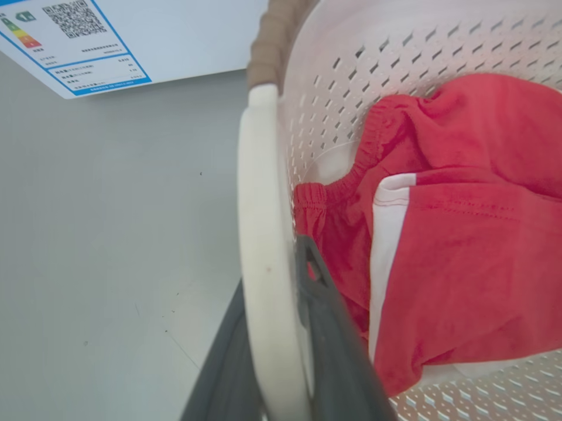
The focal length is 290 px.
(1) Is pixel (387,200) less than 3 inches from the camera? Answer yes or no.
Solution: no
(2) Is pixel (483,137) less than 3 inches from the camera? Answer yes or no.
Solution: no
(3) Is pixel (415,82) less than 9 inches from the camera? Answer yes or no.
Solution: yes
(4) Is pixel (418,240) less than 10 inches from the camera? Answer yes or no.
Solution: yes
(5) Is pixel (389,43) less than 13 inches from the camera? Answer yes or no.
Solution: yes
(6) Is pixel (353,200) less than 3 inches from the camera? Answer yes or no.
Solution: no
